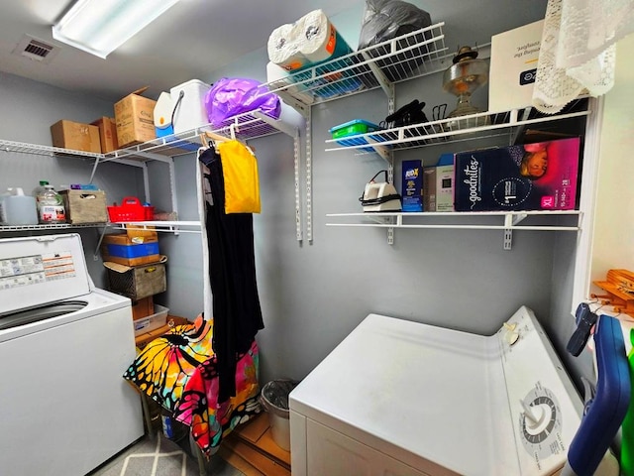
Input: What's the real length of the cardboard box at (518, 178), longest dimension?
Output: Looks like 1.2 ft.
Input: Longest visible extent of the purple plastic bag at (239, 99)?
Output: Best guess, 1.1 ft.
Input: Longest side of the black hanging garment — how long?
Output: 3.5 ft.
Input: Which is nearer to us in this shot, the white cardboard box at (513, 66) or the black hanging garment?
Output: The white cardboard box is nearer.
